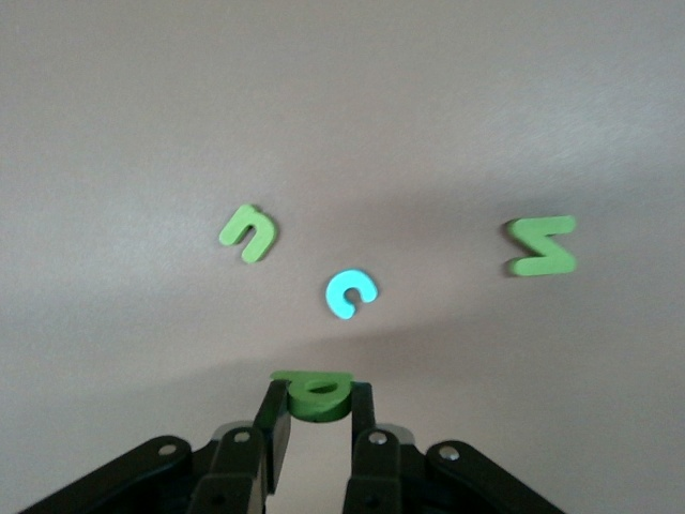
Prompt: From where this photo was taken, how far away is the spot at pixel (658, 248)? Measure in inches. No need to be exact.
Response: Approximately 9 in.

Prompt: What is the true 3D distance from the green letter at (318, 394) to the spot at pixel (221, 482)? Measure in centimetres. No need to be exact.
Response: Approximately 6 cm.

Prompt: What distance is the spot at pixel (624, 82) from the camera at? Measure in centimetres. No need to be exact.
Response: Approximately 21 cm.

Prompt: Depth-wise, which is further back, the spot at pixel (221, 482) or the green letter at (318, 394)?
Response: The green letter at (318, 394).

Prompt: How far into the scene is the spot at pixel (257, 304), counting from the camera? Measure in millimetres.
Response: Approximately 219 mm.

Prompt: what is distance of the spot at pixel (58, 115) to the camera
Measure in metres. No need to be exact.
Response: Approximately 0.21 m.

